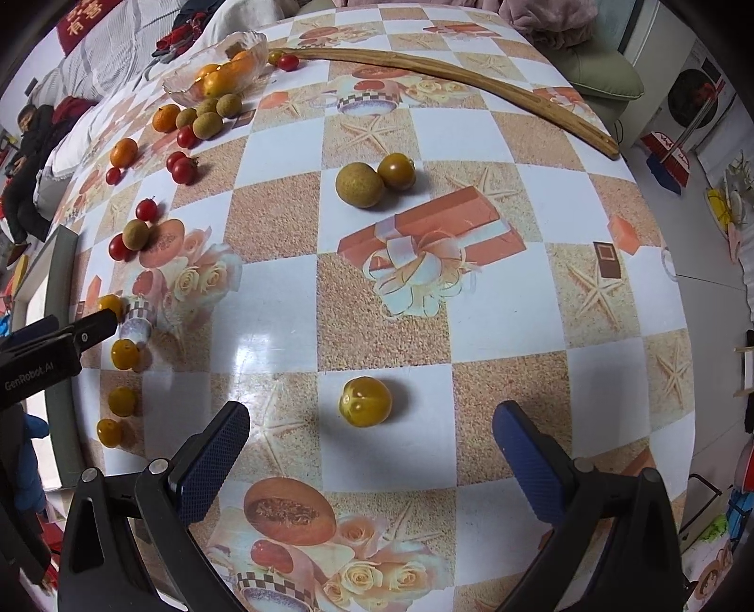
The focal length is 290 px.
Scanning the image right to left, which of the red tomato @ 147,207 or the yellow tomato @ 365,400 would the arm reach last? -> the red tomato
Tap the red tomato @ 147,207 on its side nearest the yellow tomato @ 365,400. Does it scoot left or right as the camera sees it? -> left
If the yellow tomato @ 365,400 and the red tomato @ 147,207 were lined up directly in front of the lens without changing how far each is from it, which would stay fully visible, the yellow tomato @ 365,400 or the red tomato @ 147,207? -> the yellow tomato
